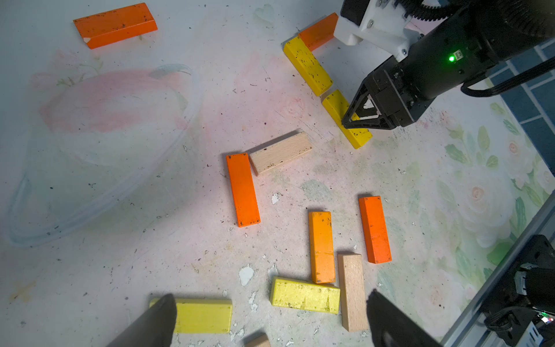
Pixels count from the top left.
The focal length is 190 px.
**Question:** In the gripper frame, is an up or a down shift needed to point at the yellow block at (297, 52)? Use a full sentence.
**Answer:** In the gripper's frame, pointing straight at the yellow block at (297, 52) requires the gripper to move up.

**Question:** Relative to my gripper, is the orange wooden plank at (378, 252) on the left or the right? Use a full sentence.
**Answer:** In the photo, the orange wooden plank at (378, 252) is found to the right of the gripper.

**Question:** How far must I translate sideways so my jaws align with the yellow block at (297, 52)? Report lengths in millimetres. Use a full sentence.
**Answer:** Taken left-right from the claw, the yellow block at (297, 52) is located 39 mm right.

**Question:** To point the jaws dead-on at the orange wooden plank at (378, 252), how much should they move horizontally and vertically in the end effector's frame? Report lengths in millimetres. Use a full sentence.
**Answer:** Aligning the claw with the orange wooden plank at (378, 252) in gripper coordinates takes 151 mm right and 118 mm down.

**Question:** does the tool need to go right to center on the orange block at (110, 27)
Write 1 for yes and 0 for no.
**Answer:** 0

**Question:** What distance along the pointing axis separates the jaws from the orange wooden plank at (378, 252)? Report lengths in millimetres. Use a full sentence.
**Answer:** Ignoring sideways offset, the orange wooden plank at (378, 252) is ahead of the fingertips along the approach axis by 142 mm.

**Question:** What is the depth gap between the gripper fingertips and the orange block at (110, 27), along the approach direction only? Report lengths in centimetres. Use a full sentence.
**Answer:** Measured along the approach axis, the fingertips are short of the orange block at (110, 27) by 24 cm.

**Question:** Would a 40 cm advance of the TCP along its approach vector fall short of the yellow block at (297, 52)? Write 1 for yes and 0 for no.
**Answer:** 0

